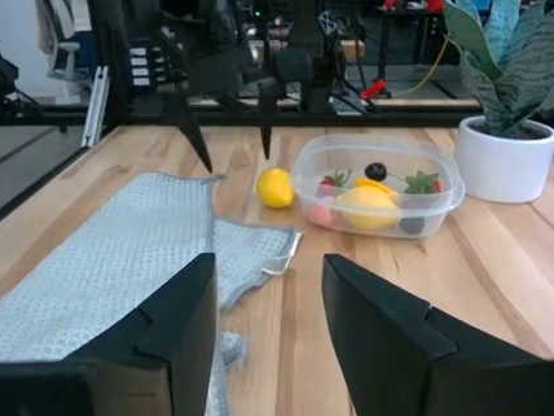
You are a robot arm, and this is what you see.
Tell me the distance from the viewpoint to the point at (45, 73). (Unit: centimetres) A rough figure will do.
Close to 356 cm.

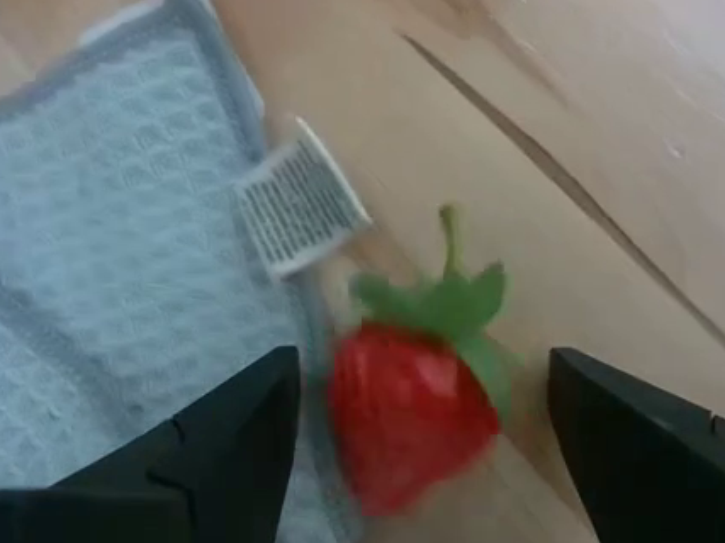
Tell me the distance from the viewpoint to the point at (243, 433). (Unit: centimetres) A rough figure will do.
Close to 7 cm.

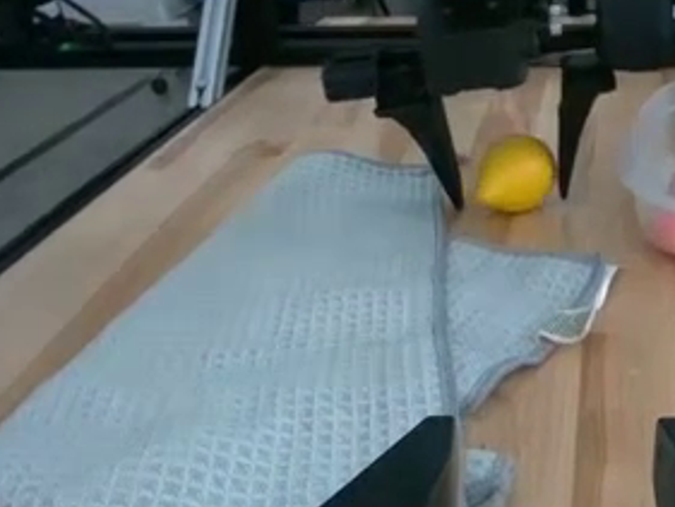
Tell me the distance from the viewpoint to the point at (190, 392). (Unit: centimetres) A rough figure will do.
Close to 32 cm.

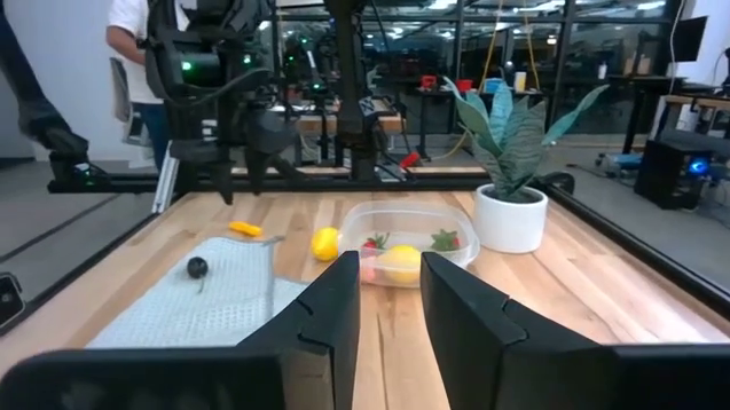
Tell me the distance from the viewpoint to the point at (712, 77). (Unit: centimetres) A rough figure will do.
Close to 330 cm.

